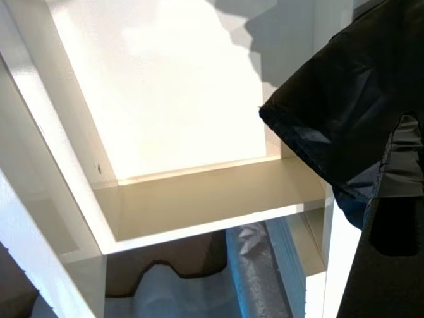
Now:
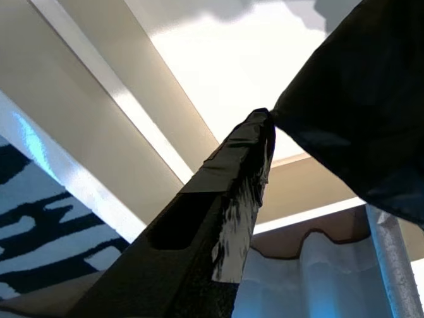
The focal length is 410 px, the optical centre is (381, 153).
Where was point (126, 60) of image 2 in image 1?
[32, 35]
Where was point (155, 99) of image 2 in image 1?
[55, 84]
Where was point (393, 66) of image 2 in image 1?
[376, 84]
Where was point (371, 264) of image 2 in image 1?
[223, 300]
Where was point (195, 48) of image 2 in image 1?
[106, 39]
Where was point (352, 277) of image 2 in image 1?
[199, 315]
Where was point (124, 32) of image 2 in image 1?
[32, 4]
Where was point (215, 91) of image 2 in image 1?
[115, 88]
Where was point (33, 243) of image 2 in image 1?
out of view
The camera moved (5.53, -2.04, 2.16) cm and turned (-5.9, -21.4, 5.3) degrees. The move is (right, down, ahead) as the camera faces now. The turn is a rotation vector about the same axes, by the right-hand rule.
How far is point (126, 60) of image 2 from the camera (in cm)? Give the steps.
Match in image 1: (32, 35)
Lens distortion: small
With the camera's turn undone = (32, 35) rotated by (5.9, 21.4, -5.3) degrees = (225, 38)
Shift in x = 225 - 126 = 99 px
Pixels from centre = 225 - 381 = -156 px
Depth = (focal length * move right - pixels from centre * move ahead) / shift = (410 * 5.53 - (-156) * 2.16) / 99 = (2267.3 - (-336.96)) / 99 = 2604.26 / 99 = 26.3 cm
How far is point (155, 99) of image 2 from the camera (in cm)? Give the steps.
Match in image 1: (55, 84)
Lens distortion: small
With the camera's turn undone = (55, 84) rotated by (5.9, 21.4, -5.3) degrees = (246, 76)
Shift in x = 246 - 155 = 91 px
Pixels from centre = 246 - 381 = -135 px
Depth = (focal length * move right - pixels from centre * move ahead) / shift = (410 * 5.53 - (-135) * 2.16) / 91 = (2267.3 - (-291.6)) / 91 = 2558.9 / 91 = 28.1 cm
